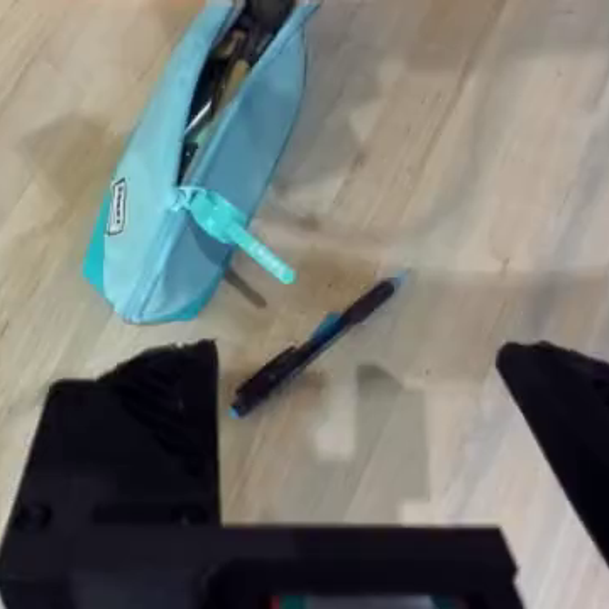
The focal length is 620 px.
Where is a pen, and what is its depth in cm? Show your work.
Location: (318, 344)
Endpoints: (232, 409), (394, 277)
Span in pixels = sqrt((394 - 232)**2 + (409 - 277)**2) = 209 px
True span ~ 13.2 cm
Distance from the camera = focal length * true span / span in pixels = 620 * 13.2 / 209 = 39.2 cm
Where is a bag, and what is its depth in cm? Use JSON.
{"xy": [190, 186], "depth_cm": 29.9}
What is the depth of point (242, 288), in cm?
39.6
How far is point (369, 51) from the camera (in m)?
0.435
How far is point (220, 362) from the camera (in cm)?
38.5
